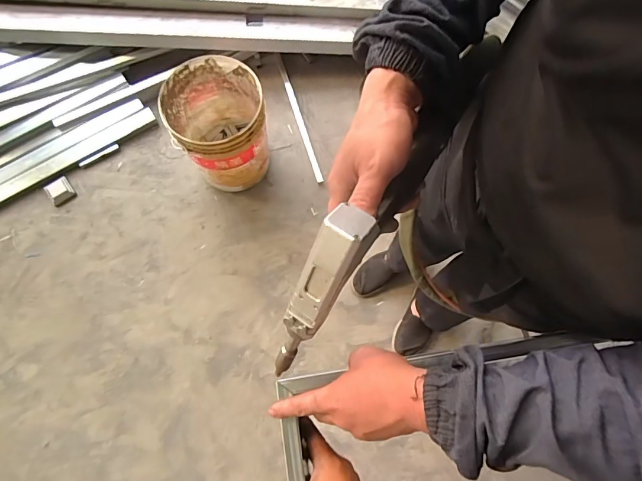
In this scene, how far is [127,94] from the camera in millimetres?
1493

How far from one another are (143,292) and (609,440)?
131.2 centimetres

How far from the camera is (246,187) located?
1.440 metres

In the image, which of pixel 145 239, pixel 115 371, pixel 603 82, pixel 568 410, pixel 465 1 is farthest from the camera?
pixel 145 239

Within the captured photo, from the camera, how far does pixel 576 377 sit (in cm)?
32.4

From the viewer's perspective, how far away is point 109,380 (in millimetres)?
1248

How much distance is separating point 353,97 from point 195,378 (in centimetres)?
114.9

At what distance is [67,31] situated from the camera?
57.13 inches

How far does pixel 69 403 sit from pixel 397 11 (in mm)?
1411

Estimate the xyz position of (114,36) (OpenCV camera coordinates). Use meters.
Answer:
(-0.753, -0.744, 1.452)

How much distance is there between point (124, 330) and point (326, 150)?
3.051 ft

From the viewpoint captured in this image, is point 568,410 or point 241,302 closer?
point 568,410

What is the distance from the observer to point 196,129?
4.682 feet

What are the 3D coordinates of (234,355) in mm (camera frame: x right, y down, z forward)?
(-281, 370, 1286)

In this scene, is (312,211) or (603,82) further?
(312,211)

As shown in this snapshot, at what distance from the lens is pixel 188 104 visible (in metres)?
1.279

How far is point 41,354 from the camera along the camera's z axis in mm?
1280

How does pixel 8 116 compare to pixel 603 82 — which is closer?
pixel 603 82

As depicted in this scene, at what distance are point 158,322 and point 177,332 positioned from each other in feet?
0.235

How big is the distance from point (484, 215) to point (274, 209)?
3.517ft

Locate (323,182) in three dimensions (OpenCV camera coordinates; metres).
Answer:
(0.010, -0.206, 1.434)

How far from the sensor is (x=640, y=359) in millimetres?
313

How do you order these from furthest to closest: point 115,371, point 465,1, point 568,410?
point 115,371 > point 465,1 > point 568,410
